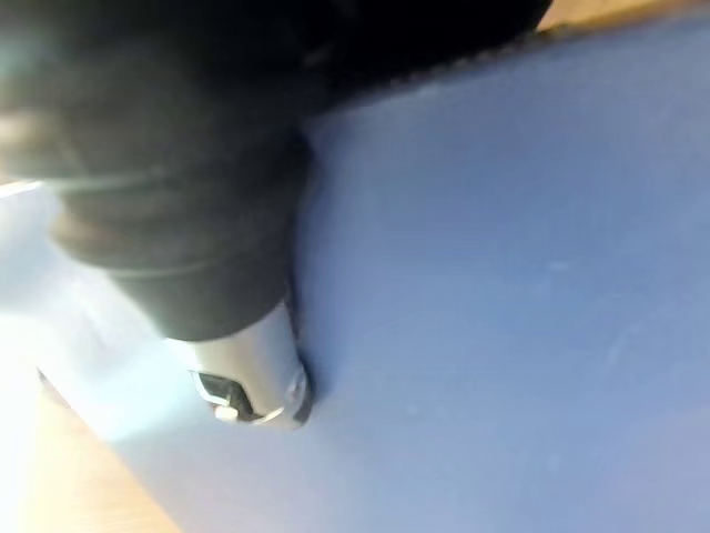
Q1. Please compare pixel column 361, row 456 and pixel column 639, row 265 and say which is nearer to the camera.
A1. pixel column 639, row 265

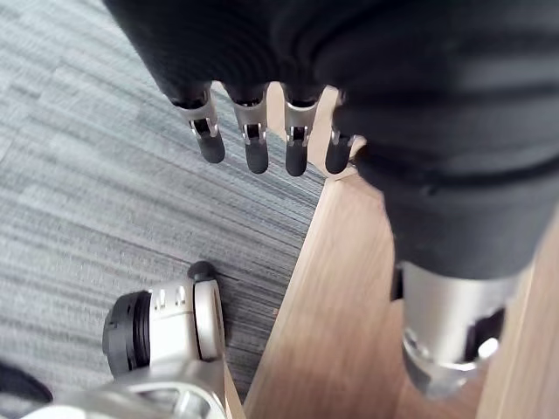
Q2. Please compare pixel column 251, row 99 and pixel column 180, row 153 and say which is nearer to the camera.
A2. pixel column 251, row 99

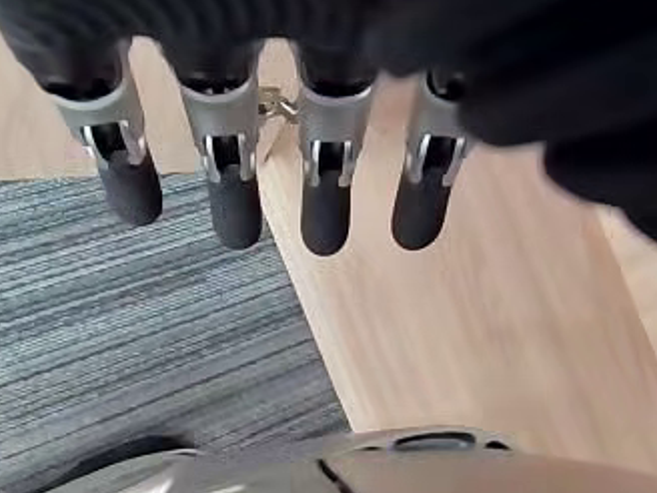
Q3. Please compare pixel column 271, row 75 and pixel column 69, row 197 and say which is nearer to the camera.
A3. pixel column 271, row 75

